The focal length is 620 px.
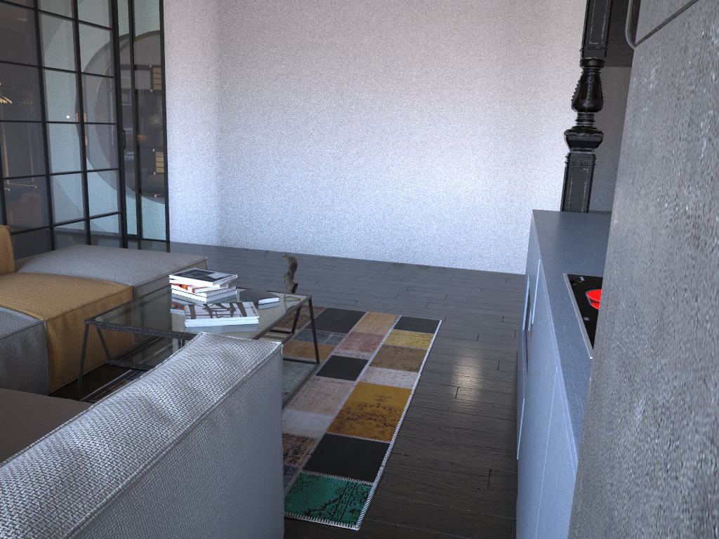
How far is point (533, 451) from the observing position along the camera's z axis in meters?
1.60

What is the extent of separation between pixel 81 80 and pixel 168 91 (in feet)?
4.86

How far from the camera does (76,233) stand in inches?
193

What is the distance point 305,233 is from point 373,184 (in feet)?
2.79

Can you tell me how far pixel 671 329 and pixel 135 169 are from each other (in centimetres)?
665

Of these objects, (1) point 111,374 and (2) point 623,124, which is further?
(2) point 623,124

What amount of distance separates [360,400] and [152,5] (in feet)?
16.2

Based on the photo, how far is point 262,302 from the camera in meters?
2.98

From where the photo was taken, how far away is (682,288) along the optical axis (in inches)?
14.5

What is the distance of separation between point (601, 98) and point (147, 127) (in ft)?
14.9

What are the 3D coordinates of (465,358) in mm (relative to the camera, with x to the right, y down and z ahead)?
(603, 484, 3527)

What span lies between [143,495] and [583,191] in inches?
124

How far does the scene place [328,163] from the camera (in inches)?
234

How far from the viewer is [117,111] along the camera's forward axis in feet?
17.2

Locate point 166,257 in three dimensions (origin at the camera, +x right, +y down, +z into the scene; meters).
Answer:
(-1.25, -0.10, 4.03)

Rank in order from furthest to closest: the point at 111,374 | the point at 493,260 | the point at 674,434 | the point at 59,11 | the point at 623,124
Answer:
the point at 623,124, the point at 493,260, the point at 59,11, the point at 111,374, the point at 674,434

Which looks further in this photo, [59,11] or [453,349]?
[59,11]

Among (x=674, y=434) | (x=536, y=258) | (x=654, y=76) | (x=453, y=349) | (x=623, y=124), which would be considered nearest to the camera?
(x=674, y=434)

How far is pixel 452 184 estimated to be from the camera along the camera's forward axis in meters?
5.71

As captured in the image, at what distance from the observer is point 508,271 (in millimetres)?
5753

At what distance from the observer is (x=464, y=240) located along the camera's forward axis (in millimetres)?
5789

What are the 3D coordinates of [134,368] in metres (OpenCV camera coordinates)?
(-0.97, 0.41, 2.69)

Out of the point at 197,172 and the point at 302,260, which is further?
the point at 197,172
